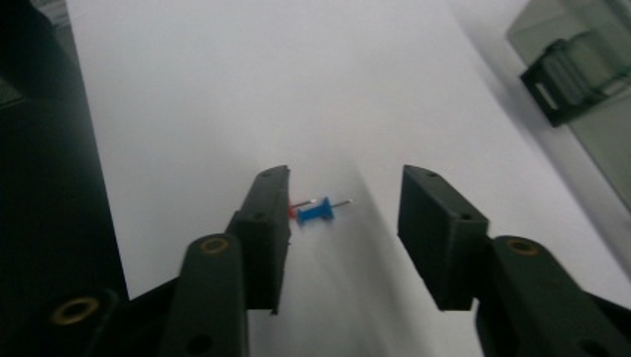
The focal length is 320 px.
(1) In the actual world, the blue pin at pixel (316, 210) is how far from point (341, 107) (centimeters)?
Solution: about 4.7 cm
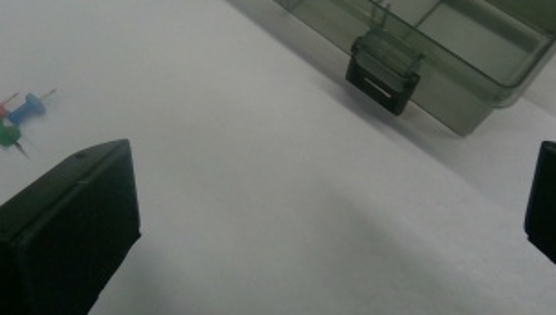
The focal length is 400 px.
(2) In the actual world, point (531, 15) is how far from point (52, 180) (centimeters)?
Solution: about 19.4 cm
